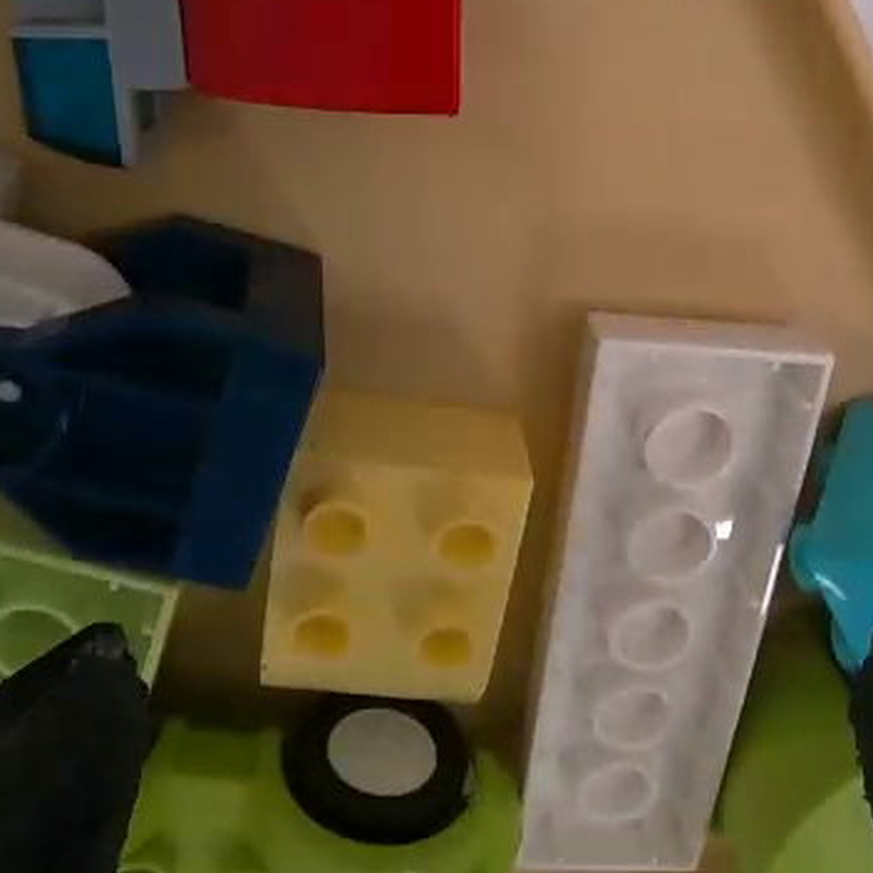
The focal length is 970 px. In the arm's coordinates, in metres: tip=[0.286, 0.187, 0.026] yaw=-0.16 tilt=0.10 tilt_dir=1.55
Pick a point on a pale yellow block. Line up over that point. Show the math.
Pale yellow block: at (395, 546)
Where the gripper would land: (497, 499)
Offset right in the picture ≈ -0.014 m
Offset up in the picture ≈ -0.006 m
Picture right, in the arm's axes = (cos(yaw), sin(yaw)) = (cos(-0.16), sin(-0.16)) = (0.987, -0.159)
Picture up, in the arm's axes = (-sin(yaw), cos(yaw)) = (0.159, 0.987)
Move = offset right · picture right + offset up · picture up = -0.014 · (0.987, -0.159) + (-0.006) · (0.159, 0.987) = (-0.015, -0.004) m
New position = tip + move = (0.286, 0.187) + (-0.015, -0.004) = (0.271, 0.183) m
Length of the move = √((-0.015)² + (-0.004)²) = 0.016 m
Already lined up (within 0.02 m)? 0.016 < 0.02, so yes
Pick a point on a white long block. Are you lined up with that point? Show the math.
White long block: at (668, 584)
Where the gripper would land: (497, 499)
Offset right in the picture ≈ 0.025 m
Offset up in the picture ≈ -0.020 m
Picture right, in the arm's axes = (cos(yaw), sin(yaw)) = (cos(-0.16), sin(-0.16)) = (0.987, -0.159)
Picture up, in the arm's axes = (-sin(yaw), cos(yaw)) = (0.159, 0.987)
Move = offset right · picture right + offset up · picture up = 0.025 · (0.987, -0.159) + (-0.020) · (0.159, 0.987) = (0.021, -0.024) m
New position = tip + move = (0.286, 0.187) + (0.021, -0.024) = (0.307, 0.163) m
Length of the move = √(0.021² + (-0.024)²) = 0.032 m
Lined up (within 0.02 m)? 0.032 ≥ 0.02, so no
